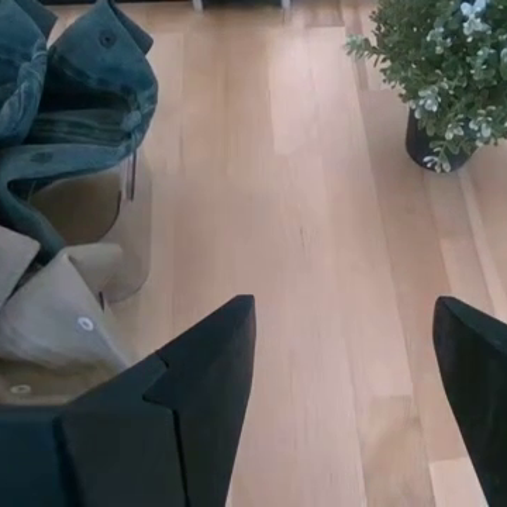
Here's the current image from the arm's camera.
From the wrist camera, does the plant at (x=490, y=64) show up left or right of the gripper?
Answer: right
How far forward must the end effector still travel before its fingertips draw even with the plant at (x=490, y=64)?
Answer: about 0.230 m
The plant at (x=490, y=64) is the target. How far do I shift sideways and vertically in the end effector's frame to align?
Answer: right: 0.117 m, up: 0.067 m
